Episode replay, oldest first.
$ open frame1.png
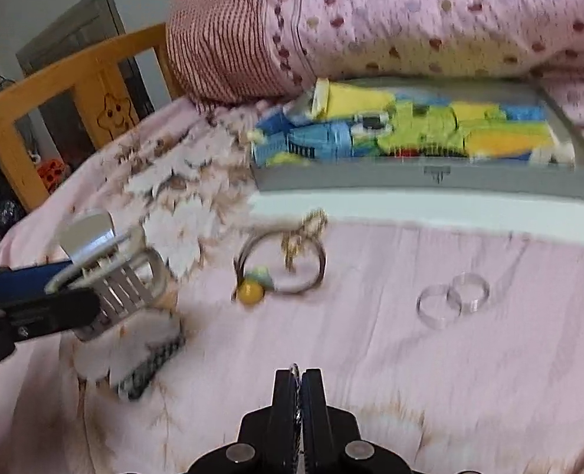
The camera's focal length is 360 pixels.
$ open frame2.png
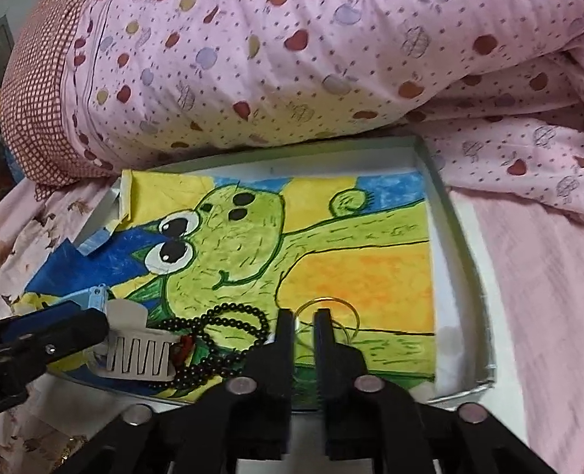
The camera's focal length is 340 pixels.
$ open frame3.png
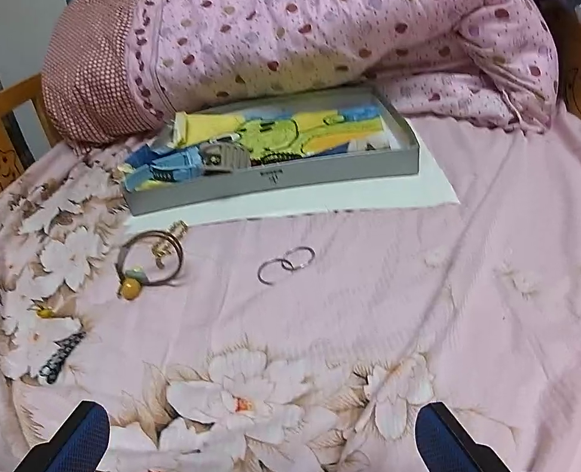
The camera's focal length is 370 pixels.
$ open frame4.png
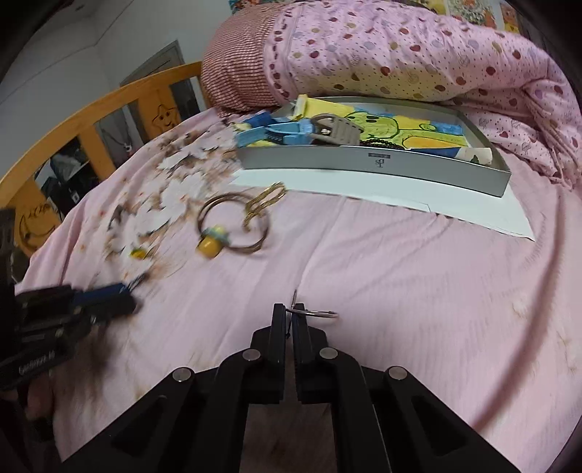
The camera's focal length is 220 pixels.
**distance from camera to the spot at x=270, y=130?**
About 26.6 cm

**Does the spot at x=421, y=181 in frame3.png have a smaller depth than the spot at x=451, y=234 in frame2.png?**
No

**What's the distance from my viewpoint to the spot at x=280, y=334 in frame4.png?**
About 8.6 cm

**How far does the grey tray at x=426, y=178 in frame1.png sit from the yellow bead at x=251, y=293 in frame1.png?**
About 18.5 cm

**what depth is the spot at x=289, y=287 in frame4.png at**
About 15.2 cm

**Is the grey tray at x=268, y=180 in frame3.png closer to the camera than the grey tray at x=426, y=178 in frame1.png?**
No

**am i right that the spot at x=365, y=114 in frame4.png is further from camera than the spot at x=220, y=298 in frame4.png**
Yes

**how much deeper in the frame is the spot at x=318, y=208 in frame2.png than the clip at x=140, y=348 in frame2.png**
About 12.3 cm

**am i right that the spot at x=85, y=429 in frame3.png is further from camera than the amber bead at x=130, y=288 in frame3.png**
No

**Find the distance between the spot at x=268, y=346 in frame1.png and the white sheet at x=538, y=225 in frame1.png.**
About 23.3 cm

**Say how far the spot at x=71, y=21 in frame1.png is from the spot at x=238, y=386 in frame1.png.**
About 194.9 cm

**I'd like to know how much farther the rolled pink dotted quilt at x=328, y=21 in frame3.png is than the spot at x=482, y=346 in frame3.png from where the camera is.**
About 25.4 cm

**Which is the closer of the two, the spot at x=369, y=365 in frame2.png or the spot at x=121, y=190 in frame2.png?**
The spot at x=369, y=365 in frame2.png

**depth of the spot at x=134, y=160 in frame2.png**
About 36.9 cm

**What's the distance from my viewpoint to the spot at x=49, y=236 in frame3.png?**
About 40.7 cm

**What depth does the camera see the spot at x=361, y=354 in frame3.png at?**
About 22.2 cm

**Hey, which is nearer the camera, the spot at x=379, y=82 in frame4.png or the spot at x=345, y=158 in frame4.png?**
The spot at x=345, y=158 in frame4.png

